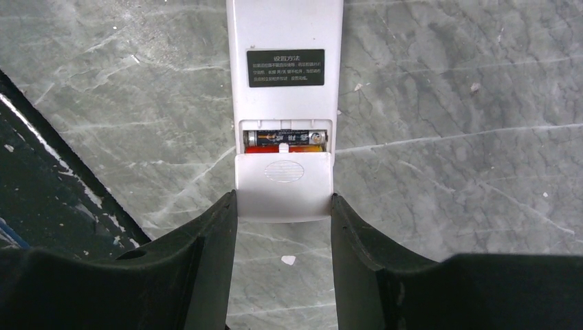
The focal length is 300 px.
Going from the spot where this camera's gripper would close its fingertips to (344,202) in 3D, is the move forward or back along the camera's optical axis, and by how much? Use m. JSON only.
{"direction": "back", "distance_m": 0.020}

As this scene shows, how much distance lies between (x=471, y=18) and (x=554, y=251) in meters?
0.187

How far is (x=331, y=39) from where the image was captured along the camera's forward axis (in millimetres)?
140

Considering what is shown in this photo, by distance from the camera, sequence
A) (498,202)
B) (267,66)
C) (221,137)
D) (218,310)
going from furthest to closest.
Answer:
(498,202)
(221,137)
(267,66)
(218,310)

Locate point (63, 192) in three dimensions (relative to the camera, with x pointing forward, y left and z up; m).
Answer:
(0.181, 0.143, -0.018)

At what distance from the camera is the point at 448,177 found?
193 millimetres

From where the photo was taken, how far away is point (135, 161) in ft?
0.579

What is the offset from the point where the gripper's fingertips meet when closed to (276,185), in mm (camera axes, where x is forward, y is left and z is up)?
(2, 5, 8)

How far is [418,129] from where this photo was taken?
179mm

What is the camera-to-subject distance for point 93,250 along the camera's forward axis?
198 millimetres

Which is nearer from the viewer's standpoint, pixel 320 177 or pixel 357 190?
pixel 320 177

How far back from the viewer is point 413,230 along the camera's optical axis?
20.7 cm

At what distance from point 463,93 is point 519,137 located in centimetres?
5.1

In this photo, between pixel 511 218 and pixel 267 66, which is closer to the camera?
pixel 267 66

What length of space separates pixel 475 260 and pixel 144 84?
17.2 centimetres

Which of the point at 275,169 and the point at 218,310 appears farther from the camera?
the point at 275,169

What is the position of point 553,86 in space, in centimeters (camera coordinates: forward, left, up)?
(17.3, -15.0, 4.5)

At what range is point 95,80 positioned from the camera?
15.8cm

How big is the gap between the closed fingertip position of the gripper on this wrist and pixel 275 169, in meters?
0.017

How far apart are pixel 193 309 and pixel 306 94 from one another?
106 mm

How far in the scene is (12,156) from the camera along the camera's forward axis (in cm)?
17.0

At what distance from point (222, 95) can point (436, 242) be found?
0.577ft

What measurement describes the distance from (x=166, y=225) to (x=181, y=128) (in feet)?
0.225

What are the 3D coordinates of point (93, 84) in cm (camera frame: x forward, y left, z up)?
(15.9, 10.9, 4.2)

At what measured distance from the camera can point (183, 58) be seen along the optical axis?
0.156 m

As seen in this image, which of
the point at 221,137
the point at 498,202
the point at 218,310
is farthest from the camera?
the point at 498,202

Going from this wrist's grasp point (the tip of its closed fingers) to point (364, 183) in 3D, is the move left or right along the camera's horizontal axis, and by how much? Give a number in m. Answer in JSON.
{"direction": "right", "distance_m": 0.049}
